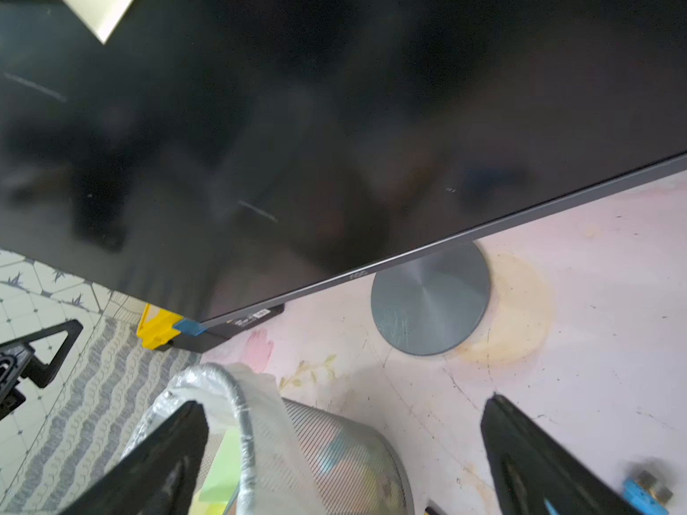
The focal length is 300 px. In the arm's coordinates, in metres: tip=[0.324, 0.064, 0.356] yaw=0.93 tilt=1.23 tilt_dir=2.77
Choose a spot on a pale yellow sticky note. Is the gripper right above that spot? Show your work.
Pale yellow sticky note: at (100, 1)
Spot straight below the gripper: (543, 475)
Gap right in the picture ≈ -0.052 m
Gap up in the picture ≈ 0.148 m
Picture right, in the arm's axes = (cos(yaw), sin(yaw)) = (cos(0.93), sin(0.93)) = (0.598, 0.802)
Picture up, in the arm's axes = (-sin(yaw), cos(yaw)) = (-0.802, 0.598)
Move = gap right · picture right + gap up · picture up = -0.052 · (0.598, 0.802) + 0.148 · (-0.802, 0.598) = (-0.150, 0.047) m
New position = tip + move = (0.324, 0.064) + (-0.150, 0.047) = (0.174, 0.111) m
Distance to move = √((-0.150)² + 0.047²) = 0.157 m
Lined up (within 0.02 m)? 0.157 ≥ 0.02, so no
